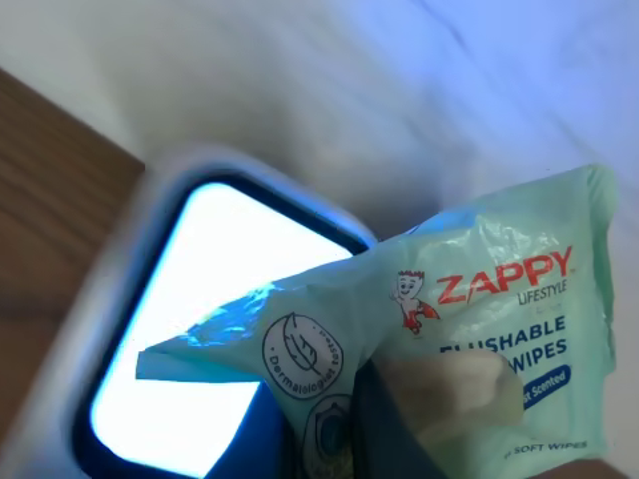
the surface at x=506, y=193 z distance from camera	4.1 inches.
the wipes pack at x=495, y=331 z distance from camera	3.9 inches.
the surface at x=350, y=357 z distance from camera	3.2 inches.
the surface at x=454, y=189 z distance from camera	6.5 inches.
